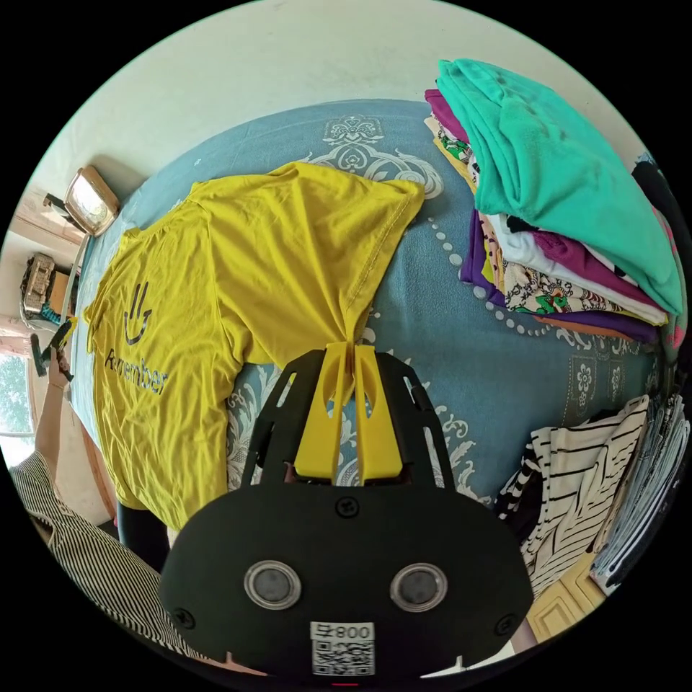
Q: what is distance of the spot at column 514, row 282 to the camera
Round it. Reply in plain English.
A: The distance from the camera to the spot at column 514, row 282 comes out to 14 cm.
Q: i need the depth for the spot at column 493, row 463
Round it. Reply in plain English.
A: In this image, the depth of the spot at column 493, row 463 is roughly 19 cm.
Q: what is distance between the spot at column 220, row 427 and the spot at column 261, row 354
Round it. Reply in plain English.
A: From the spot at column 220, row 427 to the spot at column 261, row 354 it is 13 cm.
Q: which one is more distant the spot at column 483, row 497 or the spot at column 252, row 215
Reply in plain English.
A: Of the spot at column 483, row 497 and the spot at column 252, row 215, the camera is farther from the spot at column 252, row 215.
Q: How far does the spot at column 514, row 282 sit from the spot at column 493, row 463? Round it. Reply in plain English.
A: In the real scene, the spot at column 493, row 463 and the spot at column 514, row 282 are separated by 21 cm, point to point.
